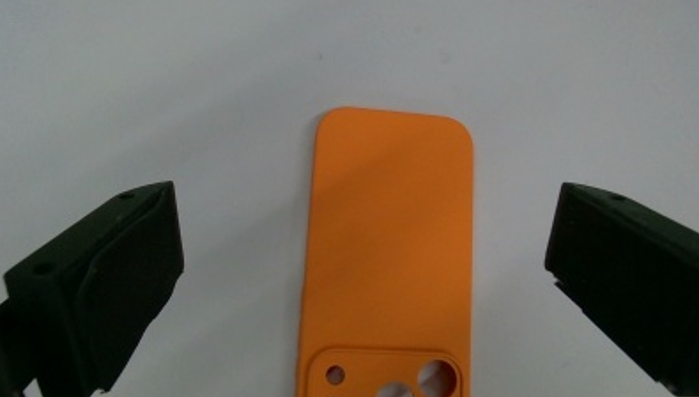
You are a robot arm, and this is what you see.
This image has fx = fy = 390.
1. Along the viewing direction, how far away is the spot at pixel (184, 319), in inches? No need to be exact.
7 in
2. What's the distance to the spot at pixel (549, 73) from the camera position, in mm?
207 mm
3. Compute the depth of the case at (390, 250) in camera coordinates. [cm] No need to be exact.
17 cm
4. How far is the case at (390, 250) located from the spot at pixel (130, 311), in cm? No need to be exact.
12 cm
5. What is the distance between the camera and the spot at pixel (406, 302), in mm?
170 mm
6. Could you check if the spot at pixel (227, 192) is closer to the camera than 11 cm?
no
